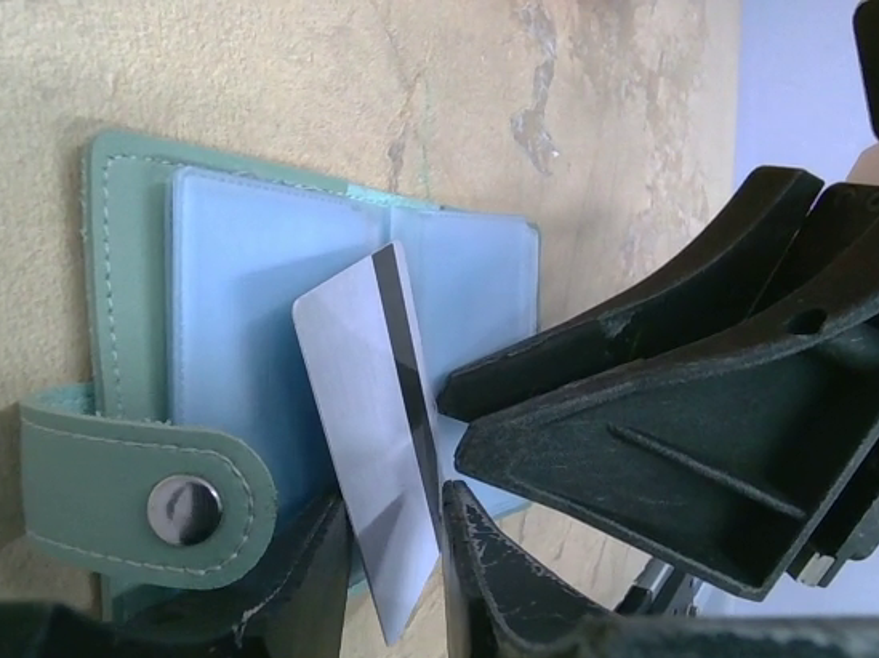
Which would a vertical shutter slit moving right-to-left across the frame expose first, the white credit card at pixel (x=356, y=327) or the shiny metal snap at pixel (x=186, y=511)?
the white credit card
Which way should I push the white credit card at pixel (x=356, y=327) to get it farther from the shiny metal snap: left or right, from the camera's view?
right
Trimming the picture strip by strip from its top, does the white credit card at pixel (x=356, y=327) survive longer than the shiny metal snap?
no
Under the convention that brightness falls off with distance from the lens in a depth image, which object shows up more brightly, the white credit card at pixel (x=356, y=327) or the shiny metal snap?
the shiny metal snap
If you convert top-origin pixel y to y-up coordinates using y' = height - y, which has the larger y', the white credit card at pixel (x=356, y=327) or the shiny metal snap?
the white credit card
